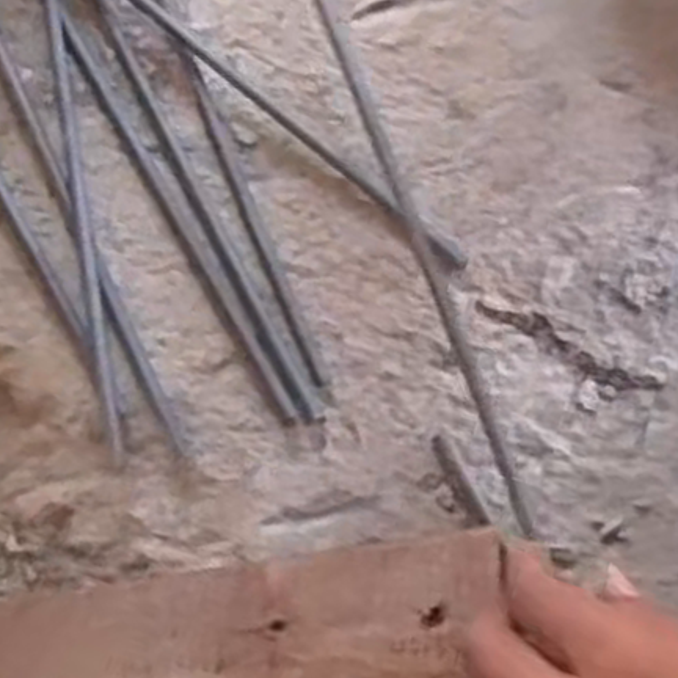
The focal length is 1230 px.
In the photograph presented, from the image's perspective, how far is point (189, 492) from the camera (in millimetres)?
512

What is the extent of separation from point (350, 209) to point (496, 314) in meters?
0.078

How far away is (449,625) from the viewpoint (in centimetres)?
45.6

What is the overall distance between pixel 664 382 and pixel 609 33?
158 mm

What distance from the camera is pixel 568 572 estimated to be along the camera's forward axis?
0.497 m

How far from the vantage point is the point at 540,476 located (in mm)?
509

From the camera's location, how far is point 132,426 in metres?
0.517

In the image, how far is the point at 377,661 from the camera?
45.6 cm

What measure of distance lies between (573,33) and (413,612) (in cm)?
26.4

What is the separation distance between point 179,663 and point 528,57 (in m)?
0.297

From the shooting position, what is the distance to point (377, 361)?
1.706ft

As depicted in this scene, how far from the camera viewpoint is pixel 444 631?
0.456 metres

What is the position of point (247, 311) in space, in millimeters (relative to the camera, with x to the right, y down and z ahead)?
(-39, -12, 524)

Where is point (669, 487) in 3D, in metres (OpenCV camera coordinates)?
(0.135, 0.060, 0.505)

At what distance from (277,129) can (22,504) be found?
0.195m

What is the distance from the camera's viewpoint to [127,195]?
1.764 ft

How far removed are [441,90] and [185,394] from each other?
17.6 cm

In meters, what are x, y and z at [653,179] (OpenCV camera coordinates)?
(0.137, -0.069, 0.534)
